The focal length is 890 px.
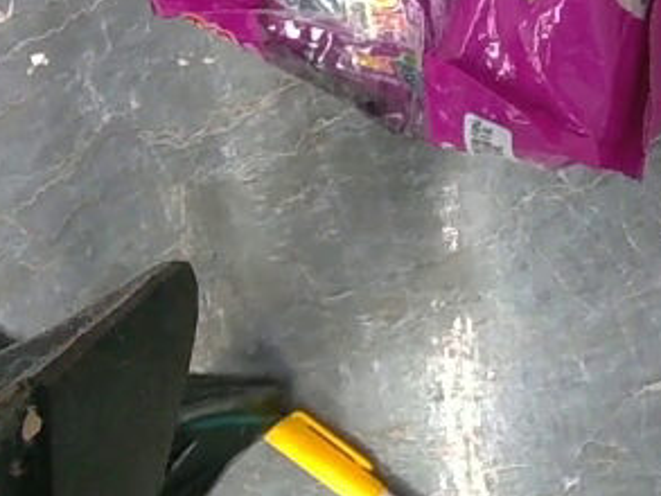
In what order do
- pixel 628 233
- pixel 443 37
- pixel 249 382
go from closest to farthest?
pixel 443 37 < pixel 628 233 < pixel 249 382

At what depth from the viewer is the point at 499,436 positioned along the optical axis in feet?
0.92

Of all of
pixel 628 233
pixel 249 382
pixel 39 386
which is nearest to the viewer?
pixel 39 386

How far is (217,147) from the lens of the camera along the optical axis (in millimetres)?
311

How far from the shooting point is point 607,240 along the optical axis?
0.25 meters

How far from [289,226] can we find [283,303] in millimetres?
27

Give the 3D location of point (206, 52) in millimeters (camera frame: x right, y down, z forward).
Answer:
(-42, -67, 306)

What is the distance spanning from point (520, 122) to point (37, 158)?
0.21 meters

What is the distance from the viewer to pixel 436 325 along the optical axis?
285 mm

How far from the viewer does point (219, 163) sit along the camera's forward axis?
0.31 m

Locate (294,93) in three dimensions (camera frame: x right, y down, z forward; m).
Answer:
(-0.011, -0.051, 0.293)

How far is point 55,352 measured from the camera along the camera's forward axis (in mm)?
109

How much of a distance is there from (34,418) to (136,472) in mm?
34

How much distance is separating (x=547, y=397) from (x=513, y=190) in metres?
0.07

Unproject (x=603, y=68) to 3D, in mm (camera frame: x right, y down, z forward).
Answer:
(59, -39, 184)

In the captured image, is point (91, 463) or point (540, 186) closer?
point (91, 463)

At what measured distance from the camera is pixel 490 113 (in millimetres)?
202

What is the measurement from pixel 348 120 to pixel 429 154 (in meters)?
0.03

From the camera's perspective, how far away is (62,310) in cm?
35.7

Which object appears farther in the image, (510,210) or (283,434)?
(283,434)

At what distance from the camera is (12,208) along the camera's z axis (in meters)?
0.36

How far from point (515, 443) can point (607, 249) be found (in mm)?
70

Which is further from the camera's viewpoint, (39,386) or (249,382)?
(249,382)
